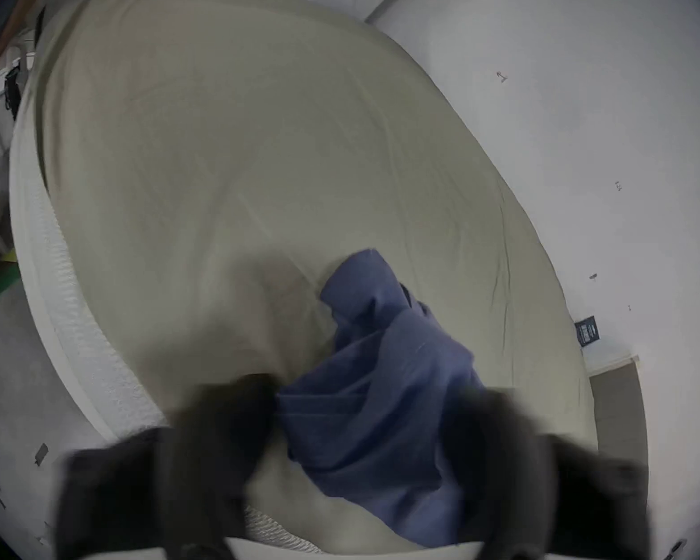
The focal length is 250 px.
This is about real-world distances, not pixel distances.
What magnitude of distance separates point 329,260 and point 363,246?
0.034 m

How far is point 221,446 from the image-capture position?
65mm

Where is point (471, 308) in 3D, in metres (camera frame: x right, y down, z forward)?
(0.125, 0.030, 0.241)

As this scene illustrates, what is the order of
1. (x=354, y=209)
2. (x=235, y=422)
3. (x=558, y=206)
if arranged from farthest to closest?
(x=558, y=206)
(x=354, y=209)
(x=235, y=422)

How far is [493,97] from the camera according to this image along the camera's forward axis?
0.752 meters

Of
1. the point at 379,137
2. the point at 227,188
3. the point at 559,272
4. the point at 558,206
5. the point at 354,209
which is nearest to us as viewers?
the point at 227,188

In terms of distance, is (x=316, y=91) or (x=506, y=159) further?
(x=506, y=159)

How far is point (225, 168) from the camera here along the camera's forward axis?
13.2 centimetres

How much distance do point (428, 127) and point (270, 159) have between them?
37.6 cm

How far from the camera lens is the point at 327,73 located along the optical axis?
254mm

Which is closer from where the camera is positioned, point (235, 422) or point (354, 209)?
point (235, 422)

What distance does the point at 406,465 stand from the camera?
0.078 meters

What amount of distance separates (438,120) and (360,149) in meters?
0.415

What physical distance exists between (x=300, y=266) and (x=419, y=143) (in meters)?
0.298

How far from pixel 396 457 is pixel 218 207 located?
145 millimetres

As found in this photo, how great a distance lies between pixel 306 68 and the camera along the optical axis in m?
0.230

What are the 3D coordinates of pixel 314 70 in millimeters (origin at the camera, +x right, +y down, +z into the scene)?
(-46, -257, 238)

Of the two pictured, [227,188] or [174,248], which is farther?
[227,188]

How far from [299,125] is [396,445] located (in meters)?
0.226

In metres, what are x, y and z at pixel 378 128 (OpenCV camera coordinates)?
(0.033, -0.180, 0.265)

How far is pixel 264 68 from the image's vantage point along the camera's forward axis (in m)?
0.186

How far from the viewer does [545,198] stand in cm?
82.6

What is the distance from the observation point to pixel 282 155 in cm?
16.2
